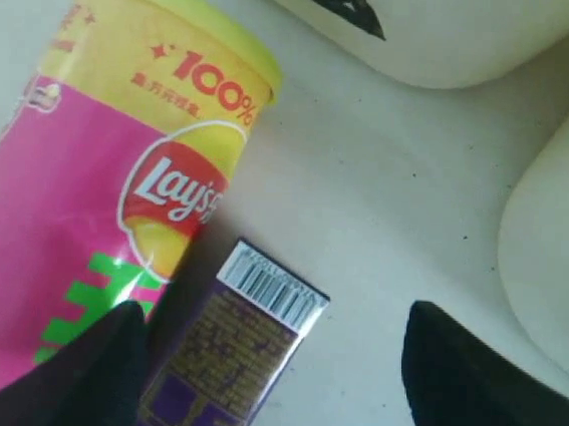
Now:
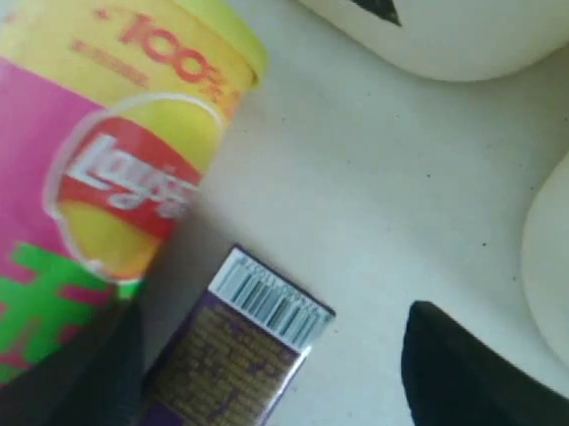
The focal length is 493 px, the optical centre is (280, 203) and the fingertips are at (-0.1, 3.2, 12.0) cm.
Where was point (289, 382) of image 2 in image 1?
[289, 359]
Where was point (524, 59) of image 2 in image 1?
[506, 66]
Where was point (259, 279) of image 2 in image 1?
[262, 268]
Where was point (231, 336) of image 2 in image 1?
[237, 319]
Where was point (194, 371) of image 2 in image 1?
[204, 350]
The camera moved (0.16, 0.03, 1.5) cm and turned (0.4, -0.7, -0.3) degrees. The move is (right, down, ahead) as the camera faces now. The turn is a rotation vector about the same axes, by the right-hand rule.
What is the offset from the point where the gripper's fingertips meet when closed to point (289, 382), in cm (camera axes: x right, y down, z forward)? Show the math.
In image 1: (289, 359)
Lens distortion: small
With the camera's turn undone = (289, 359) rotated by (-0.4, 0.7, 0.3) degrees = (294, 363)
Parallax in y = 363 - 382 = -19 px
Pixels from centre = 363 - 203 = 160 px
Depth = (focal length × move down - pixels from centre × move ahead) / parallax = (493 × 0.03 - 160 × 1.5) / (-19) = (14.79 - 240) / (-19) = -225.21 / (-19) = 11.9 cm
Right of the camera = (x - centre x) × depth / focal length = (289 - 280) × 11.9 / 493 = 0.2 cm
Down from the camera = (y - centre y) × depth / focal length = (382 - 203) × 11.9 / 493 = 4.3 cm
From the fingertips = (right, down, depth) - fingertips = (0.2, 4.3, 11.9) - (-0.1, 3.2, 12.0) = (0.3, 1.1, -0.1) cm
Would closing now pinch that exact spot? yes
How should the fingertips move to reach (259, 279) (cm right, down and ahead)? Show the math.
In image 1: (262, 268)
Lens distortion: small
With the camera's turn undone = (262, 268) rotated by (-0.4, 0.7, 0.3) degrees = (268, 271)
Parallax in x = 268 - 259 = 9 px, too small to triangulate
Estimated depth ≈ 12.1 cm
Right of the camera = (x - centre x) × depth / focal length = (259 - 280) × 12.1 / 493 = -0.5 cm
Down from the camera = (y - centre y) × depth / focal length = (279 - 203) × 12.1 / 493 = 1.9 cm
From the fingertips = (right, down, depth) - fingertips = (-0.5, 1.9, 12.1) - (-0.1, 3.2, 12.0) = (-0.4, -1.3, 0.1) cm
Would closing now pinch that exact spot? maybe
